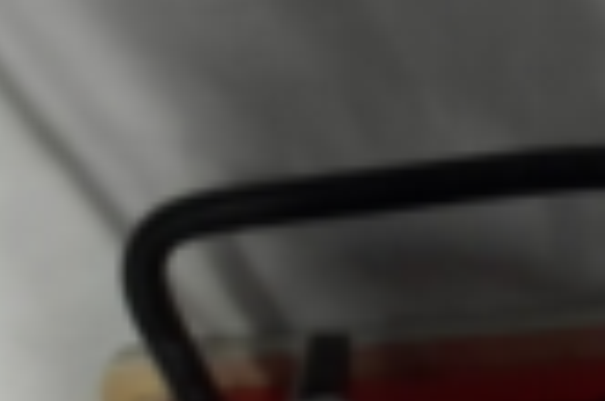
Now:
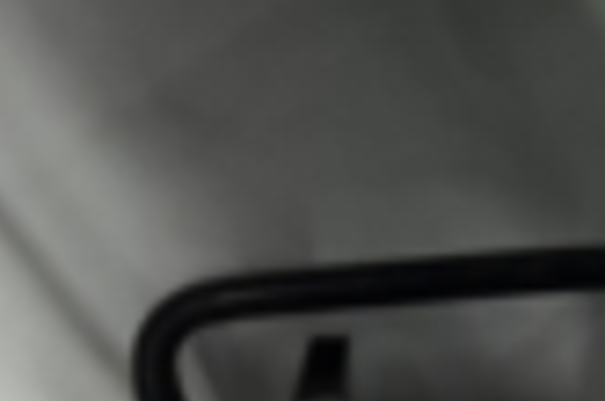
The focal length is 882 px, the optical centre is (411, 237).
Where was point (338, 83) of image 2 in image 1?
out of view
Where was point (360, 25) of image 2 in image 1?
out of view
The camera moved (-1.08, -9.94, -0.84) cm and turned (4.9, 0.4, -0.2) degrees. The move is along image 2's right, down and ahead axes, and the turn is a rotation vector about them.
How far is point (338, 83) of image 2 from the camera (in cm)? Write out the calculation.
Match in image 1: out of view, so can't triangulate
Estimated depth ≈ 17.1 cm
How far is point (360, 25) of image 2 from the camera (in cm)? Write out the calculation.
Match in image 1: out of view, so can't triangulate
Estimated depth ≈ 16.7 cm
